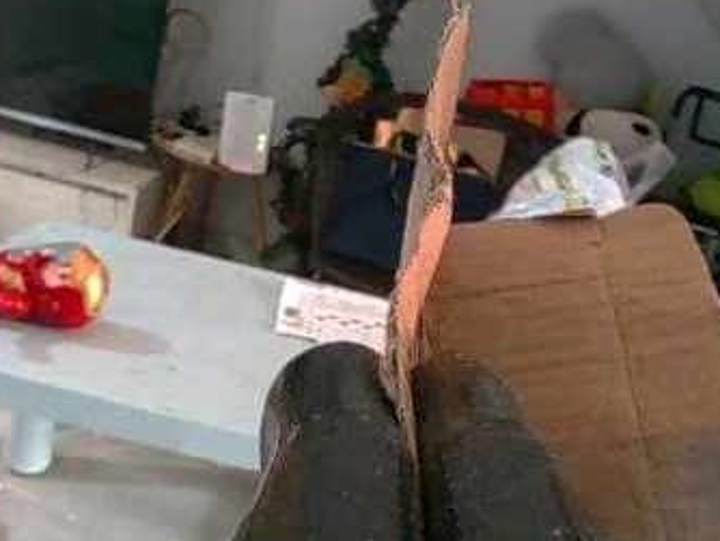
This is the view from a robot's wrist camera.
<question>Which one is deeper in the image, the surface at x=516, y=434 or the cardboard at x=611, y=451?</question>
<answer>The cardboard at x=611, y=451.</answer>
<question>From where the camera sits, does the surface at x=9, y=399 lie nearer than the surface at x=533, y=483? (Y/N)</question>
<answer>N.</answer>
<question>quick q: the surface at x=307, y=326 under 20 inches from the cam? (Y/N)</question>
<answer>N.</answer>
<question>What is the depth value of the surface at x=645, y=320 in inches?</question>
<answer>Roughly 5.6 inches.</answer>
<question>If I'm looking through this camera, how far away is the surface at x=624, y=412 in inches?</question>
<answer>Roughly 5.2 inches.</answer>
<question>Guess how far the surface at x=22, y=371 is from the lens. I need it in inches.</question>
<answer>Roughly 38.0 inches.</answer>
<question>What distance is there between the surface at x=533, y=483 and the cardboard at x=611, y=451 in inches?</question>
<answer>Roughly 2.6 inches.</answer>
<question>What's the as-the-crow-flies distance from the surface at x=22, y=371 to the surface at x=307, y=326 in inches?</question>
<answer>Roughly 16.6 inches.</answer>
